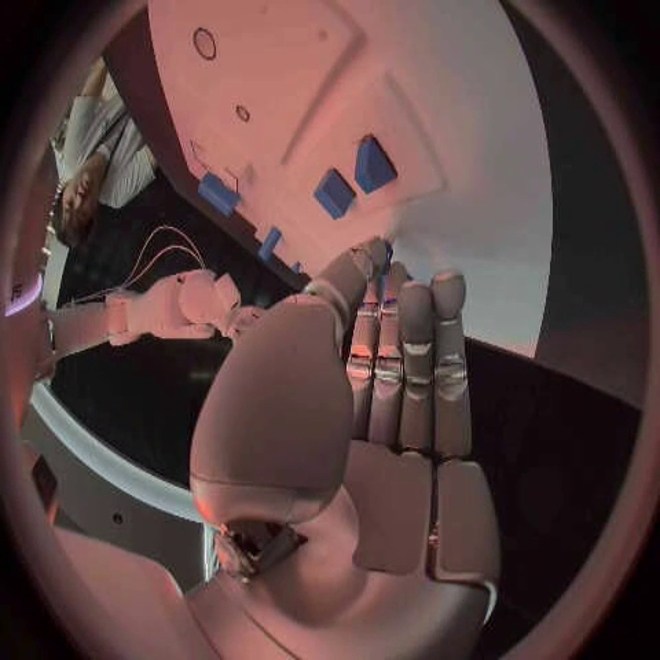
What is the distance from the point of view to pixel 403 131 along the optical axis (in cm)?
6.0

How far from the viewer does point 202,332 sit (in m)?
0.31

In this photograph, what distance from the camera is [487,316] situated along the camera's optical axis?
0.14 m

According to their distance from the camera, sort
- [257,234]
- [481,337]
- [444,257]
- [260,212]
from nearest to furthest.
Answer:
[444,257], [481,337], [260,212], [257,234]

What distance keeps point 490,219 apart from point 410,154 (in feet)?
0.17

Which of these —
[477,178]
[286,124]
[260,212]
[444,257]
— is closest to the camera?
[477,178]

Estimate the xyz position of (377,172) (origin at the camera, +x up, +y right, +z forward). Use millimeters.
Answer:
(60, 21, 75)

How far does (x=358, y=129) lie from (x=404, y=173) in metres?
0.03

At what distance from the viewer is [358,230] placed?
0.15 meters

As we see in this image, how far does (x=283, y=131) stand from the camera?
0.302ft

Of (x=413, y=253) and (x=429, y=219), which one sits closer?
(x=429, y=219)

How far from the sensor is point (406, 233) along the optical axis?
0.12 metres

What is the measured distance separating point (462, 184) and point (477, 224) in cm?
2.3

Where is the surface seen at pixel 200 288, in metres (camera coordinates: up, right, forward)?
(0.059, -0.240, 0.280)

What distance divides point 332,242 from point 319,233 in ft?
0.05

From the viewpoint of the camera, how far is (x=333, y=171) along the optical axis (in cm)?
10.0

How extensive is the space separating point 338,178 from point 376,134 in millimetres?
38

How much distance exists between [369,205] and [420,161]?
0.159ft

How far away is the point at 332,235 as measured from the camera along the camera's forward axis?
18.7 centimetres

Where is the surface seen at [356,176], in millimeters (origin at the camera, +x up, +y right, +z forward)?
(59, 12, 78)

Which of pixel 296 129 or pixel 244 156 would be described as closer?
pixel 296 129

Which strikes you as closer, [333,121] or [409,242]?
[333,121]

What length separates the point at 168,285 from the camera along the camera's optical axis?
0.952 ft
